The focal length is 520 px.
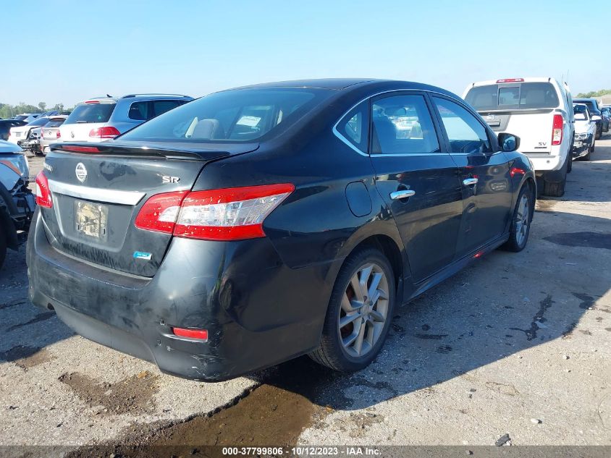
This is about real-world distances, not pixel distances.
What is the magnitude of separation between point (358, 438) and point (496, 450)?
64 centimetres

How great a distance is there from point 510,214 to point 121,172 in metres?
3.93

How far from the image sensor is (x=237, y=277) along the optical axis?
2244mm

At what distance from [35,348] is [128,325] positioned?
149 centimetres

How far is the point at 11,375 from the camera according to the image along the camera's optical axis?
10.3 ft

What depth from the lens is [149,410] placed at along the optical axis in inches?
109

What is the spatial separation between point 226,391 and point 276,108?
1.68m

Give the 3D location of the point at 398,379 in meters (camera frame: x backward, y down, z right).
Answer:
(-3.06, 0.88, 0.54)

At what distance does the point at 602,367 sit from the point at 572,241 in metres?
3.33

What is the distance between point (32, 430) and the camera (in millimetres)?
2583

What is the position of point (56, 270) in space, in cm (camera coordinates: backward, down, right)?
(-271, 21, -130)

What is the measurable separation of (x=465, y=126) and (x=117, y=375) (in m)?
3.30

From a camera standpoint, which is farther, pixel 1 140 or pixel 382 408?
pixel 1 140

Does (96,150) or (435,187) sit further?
(435,187)

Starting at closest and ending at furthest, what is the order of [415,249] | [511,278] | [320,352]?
[320,352] → [415,249] → [511,278]

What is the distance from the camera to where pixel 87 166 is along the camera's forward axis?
2636 mm

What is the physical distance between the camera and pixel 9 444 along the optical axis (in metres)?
2.48

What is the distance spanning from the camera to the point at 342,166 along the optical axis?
9.20 feet

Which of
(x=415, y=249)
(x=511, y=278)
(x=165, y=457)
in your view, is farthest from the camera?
(x=511, y=278)

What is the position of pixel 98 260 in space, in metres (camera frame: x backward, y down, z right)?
(-2.58, 0.16, -1.02)

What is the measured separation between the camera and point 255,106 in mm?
3263

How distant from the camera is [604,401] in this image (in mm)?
2843

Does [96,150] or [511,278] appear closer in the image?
[96,150]
